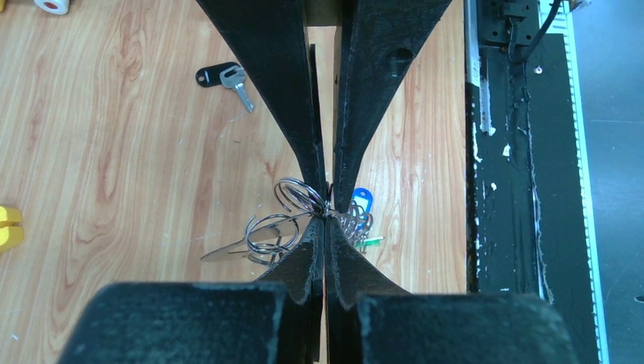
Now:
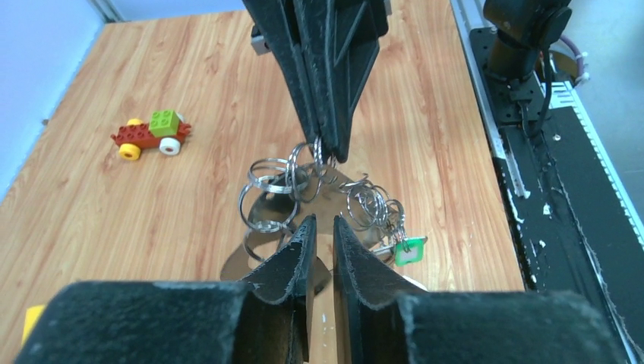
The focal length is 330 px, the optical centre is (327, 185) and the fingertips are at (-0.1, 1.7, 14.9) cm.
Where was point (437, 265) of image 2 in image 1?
[385, 198]
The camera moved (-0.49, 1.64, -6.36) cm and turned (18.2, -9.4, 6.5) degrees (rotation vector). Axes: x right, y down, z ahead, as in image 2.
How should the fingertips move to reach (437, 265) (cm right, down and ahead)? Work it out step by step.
Same point in image 1: (385, 198)
Lens distortion: small
Without the rotation = (385, 198) rotated by (-18.2, 9.4, -6.5) degrees = (457, 300)
Parallax in y = 300 - 265 = 35 px
Pixels from centre = 300 - 185 = 115 px
Depth = (focal length * move down - pixels from centre * move ahead) / parallax = (330 * 1.64 - 115 * (-6.36)) / 35 = (541.2 - (-731.4)) / 35 = 1272.6 / 35 = 36.4 cm
Right of the camera = (x - centre x) * depth / focal length = (437 - 327) * 36.4 / 330 = 12.1 cm
Down from the camera = (y - centre y) * depth / focal length = (265 - 185) * 36.4 / 330 = 8.8 cm
From the fingertips = (right, down, depth) - fingertips = (12.1, 8.8, 36.4) - (-0.1, 1.7, 14.9) = (12.2, 7.1, 21.5) cm
If I closed now, would that point be between the fingertips? no
